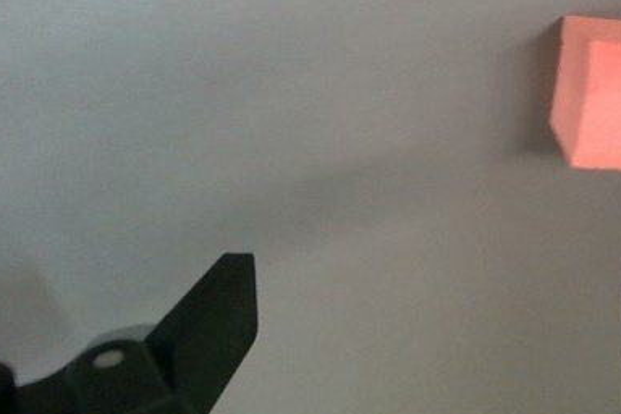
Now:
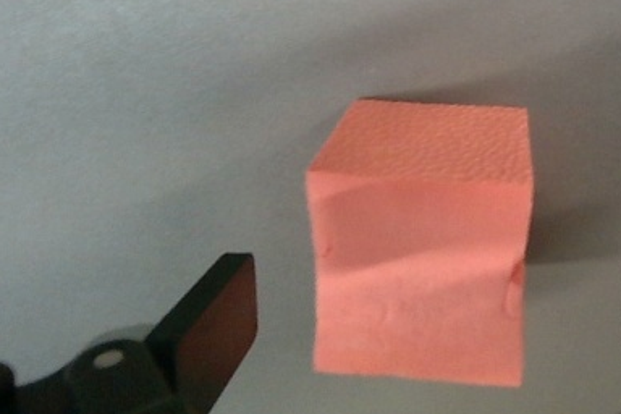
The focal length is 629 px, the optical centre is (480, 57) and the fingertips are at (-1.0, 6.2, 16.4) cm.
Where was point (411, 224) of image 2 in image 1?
out of view
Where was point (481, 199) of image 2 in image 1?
out of view
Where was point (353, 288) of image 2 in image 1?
[604, 112]
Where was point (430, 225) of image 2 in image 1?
out of view
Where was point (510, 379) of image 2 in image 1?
out of view
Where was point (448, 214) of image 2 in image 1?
out of view
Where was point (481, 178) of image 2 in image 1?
out of view
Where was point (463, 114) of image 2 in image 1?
out of view
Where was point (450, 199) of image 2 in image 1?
out of view
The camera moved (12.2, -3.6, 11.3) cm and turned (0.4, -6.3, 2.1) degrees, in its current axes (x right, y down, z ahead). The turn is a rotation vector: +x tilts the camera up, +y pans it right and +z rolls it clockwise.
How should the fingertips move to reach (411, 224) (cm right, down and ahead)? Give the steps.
In image 1: out of view, so can't triangulate
Estimated depth ~ 16.0 cm
Right of the camera = (x - centre x) * depth / focal length = (411 - 480) * 16.0 / 629 = -1.8 cm
Down from the camera = (y - centre y) * depth / focal length = (224 - 57) * 16.0 / 629 = 4.2 cm
From the fingertips = (right, down, depth) - fingertips = (-1.8, 4.2, 16.0) - (-1.0, 6.2, 16.4) = (-0.8, -2.0, -0.4) cm
If I closed now, would that point be between the fingertips? no
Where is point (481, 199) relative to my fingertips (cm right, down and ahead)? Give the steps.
In image 1: out of view, so can't triangulate
Estimated depth ~ 15.8 cm
Right of the camera = (x - centre x) * depth / focal length = (481 - 480) * 15.8 / 629 = 0.0 cm
Down from the camera = (y - centre y) * depth / focal length = (199 - 57) * 15.8 / 629 = 3.6 cm
From the fingertips = (right, down, depth) - fingertips = (0.0, 3.6, 15.8) - (-1.0, 6.2, 16.4) = (1.0, -2.6, -0.6) cm
If I closed now, would that point be between the fingertips? no
